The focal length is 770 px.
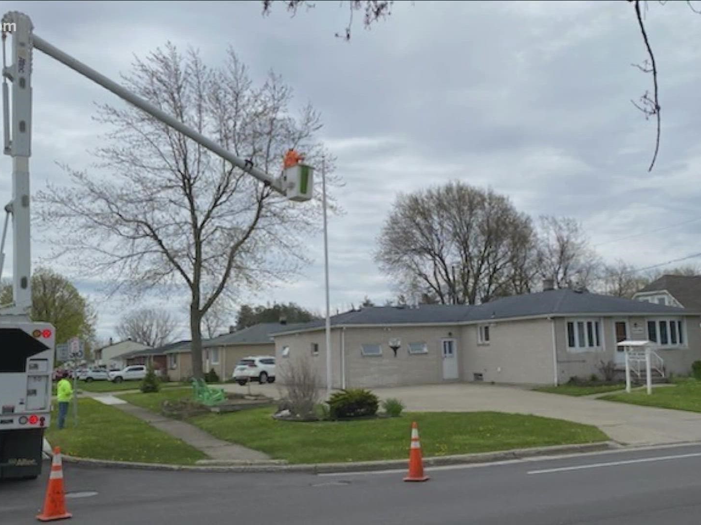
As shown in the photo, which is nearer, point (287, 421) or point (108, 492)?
point (108, 492)

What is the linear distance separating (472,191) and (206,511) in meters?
51.8

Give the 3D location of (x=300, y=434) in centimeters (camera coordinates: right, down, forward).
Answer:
(-112, 388, 1749)

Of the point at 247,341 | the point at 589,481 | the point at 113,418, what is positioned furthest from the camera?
the point at 247,341

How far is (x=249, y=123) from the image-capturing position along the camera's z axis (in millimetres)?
29401

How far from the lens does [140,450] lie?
16476 mm

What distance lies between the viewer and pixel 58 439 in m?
18.9

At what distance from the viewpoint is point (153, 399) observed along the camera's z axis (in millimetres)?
32510

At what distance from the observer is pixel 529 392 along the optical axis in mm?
29395

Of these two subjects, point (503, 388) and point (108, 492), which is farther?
point (503, 388)

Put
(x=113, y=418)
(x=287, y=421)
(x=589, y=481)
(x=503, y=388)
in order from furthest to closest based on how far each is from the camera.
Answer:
1. (x=503, y=388)
2. (x=113, y=418)
3. (x=287, y=421)
4. (x=589, y=481)

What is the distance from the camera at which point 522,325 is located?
3377 cm

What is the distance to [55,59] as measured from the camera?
41.3 feet

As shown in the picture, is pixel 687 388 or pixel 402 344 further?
pixel 402 344

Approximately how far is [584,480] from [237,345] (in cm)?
4873

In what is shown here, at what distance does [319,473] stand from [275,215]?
60.7 ft

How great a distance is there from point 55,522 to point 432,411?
46.0 feet

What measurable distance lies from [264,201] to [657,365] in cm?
1813

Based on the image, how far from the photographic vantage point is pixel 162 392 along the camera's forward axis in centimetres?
3896

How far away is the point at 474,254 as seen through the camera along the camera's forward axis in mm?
59356

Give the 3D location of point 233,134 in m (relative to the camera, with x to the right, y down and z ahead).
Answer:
(-4.40, -4.81, 29.37)

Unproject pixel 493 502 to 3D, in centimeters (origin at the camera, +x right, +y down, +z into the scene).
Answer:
(178, 298, 949)

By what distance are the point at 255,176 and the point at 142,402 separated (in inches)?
844
